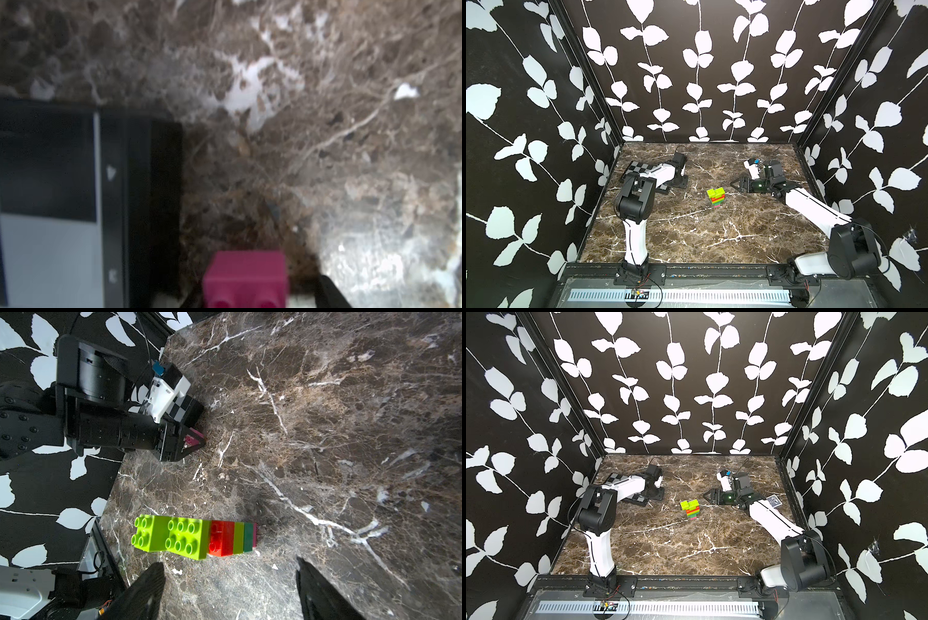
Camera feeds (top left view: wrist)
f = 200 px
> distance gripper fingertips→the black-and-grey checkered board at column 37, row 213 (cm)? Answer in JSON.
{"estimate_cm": 8.6}
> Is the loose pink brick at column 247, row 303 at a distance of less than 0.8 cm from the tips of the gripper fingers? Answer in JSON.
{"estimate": false}
